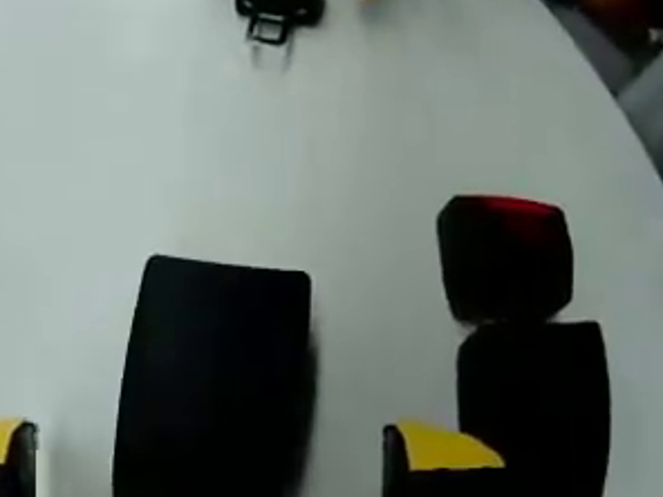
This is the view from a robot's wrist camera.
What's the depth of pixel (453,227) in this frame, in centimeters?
~17.2cm.
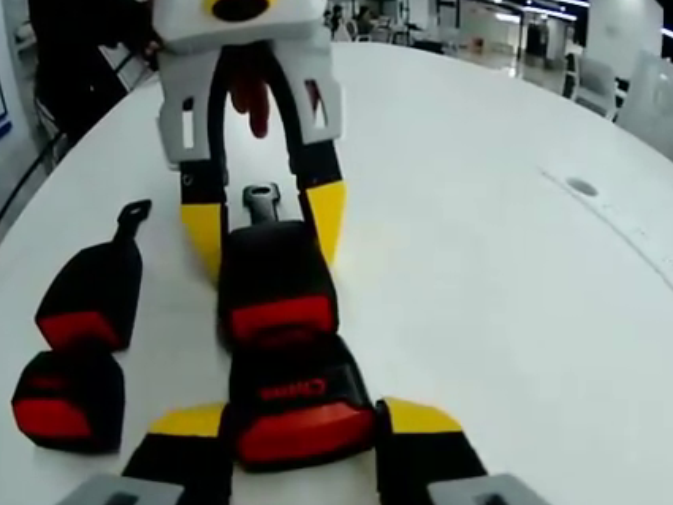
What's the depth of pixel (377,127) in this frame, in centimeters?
~37.3cm.
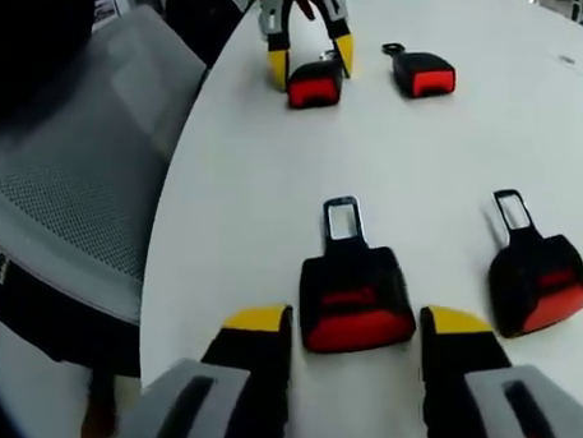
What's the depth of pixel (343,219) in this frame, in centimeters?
~16.3cm.
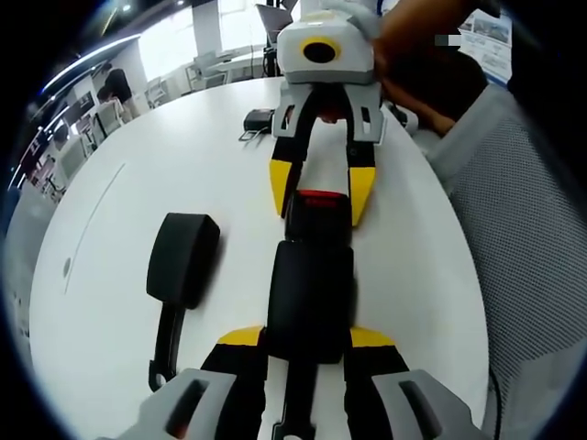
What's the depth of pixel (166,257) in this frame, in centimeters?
~11.9cm.
